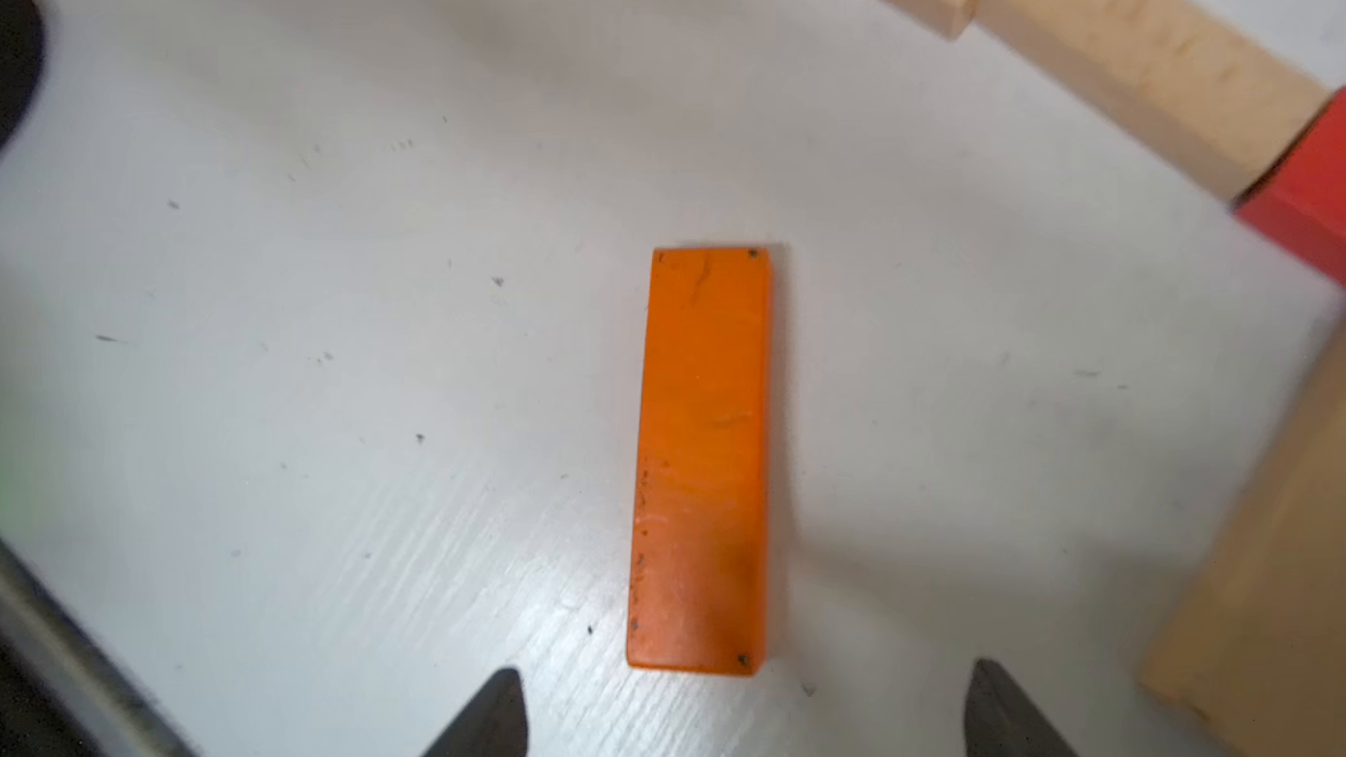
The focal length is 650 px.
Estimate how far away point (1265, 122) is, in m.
0.143
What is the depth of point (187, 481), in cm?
18.1
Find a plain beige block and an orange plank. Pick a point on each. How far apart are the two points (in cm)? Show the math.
Plain beige block: at (1143, 54), depth ≈ 15.1 cm
Orange plank: at (698, 535), depth ≈ 14.0 cm
Difference across the image ≈ 14.3 cm
Depth difference = 15.1 - 14.0 = 1.1 cm
Straight-line distance = sqrt(difference across the image^2 + depth difference^2) = sqrt(14.3^2 + 1.1^2) = 14.3 cm
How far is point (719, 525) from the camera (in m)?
0.140
